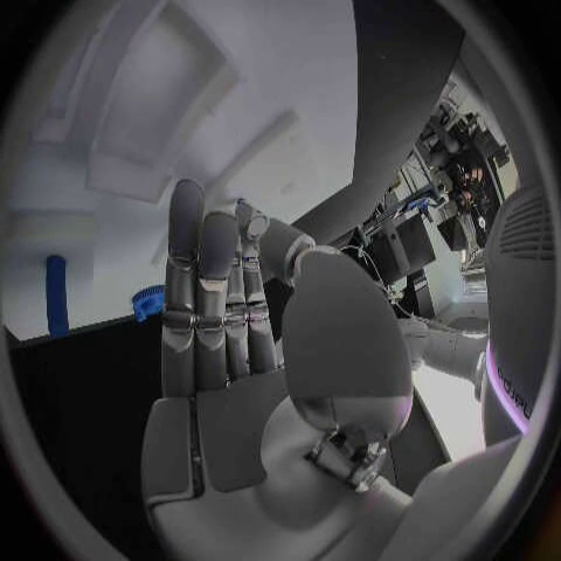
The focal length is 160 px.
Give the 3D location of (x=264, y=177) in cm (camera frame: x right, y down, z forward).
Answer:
(-0.9, -6.8, 11.9)

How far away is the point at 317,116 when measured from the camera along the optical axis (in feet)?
0.280

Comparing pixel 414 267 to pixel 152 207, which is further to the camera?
pixel 414 267

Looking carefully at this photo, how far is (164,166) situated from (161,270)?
5.16 inches

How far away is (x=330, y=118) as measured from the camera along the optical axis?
0.296 feet

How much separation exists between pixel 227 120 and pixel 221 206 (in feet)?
0.210

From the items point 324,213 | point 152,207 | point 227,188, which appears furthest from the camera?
point 324,213

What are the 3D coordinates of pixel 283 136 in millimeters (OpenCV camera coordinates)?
(5, -80, 91)

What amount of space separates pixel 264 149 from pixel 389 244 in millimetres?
1163

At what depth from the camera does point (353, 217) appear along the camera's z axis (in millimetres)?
425

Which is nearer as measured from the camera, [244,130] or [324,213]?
[244,130]

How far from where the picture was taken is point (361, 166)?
17.8cm

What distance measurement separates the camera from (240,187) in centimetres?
11.5

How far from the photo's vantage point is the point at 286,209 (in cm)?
19.1

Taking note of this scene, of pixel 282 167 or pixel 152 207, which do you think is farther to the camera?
pixel 282 167

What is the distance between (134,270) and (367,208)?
1.715ft

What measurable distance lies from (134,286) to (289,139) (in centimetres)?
21.8

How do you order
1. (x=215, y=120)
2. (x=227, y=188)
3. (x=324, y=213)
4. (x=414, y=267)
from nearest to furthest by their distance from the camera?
(x=215, y=120)
(x=227, y=188)
(x=324, y=213)
(x=414, y=267)

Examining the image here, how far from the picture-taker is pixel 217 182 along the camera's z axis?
0.335ft

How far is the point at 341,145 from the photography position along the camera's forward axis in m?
0.123

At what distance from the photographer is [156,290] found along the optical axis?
187 millimetres

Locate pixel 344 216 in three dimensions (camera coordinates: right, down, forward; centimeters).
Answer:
(17.4, -12.9, 36.5)

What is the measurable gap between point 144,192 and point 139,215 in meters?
0.021
